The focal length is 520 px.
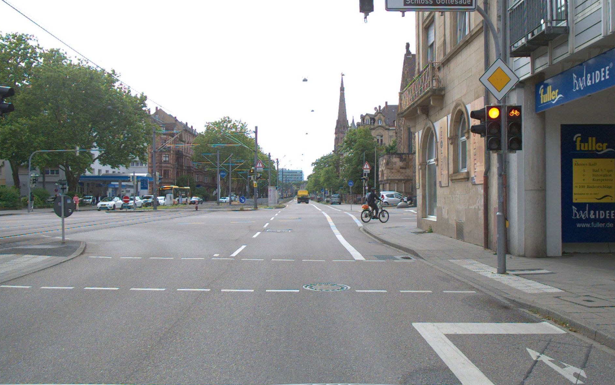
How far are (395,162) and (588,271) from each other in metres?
62.9

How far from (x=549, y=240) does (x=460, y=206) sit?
3953 millimetres

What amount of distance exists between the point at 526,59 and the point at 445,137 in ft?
18.7

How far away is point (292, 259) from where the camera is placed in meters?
12.3

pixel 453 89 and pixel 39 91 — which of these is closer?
pixel 453 89

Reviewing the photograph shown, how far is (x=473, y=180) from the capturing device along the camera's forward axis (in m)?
14.7

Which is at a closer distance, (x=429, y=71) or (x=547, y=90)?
(x=547, y=90)

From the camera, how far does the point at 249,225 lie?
82.8ft

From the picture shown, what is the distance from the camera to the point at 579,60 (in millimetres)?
10928

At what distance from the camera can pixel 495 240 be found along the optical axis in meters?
13.1

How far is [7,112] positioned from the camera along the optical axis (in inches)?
369

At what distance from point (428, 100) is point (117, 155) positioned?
64.4 m

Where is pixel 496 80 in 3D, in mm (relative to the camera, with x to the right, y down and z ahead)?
(3608, -2039, 9976)

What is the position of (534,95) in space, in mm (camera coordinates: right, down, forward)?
(5256, -2132, 12081)

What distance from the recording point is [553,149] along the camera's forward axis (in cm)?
1222

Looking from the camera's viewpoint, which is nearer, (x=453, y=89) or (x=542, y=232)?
(x=542, y=232)

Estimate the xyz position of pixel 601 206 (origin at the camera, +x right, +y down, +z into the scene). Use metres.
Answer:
(6.96, 0.33, 12.32)

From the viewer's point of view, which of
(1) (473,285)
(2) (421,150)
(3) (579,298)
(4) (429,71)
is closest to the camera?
(3) (579,298)

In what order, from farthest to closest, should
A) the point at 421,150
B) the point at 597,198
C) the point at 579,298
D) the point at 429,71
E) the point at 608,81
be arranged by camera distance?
the point at 421,150 > the point at 429,71 > the point at 597,198 > the point at 608,81 > the point at 579,298

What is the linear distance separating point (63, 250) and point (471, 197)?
10826 mm

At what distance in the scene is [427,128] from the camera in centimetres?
2015

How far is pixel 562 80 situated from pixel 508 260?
152 inches

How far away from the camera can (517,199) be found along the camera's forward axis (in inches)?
486
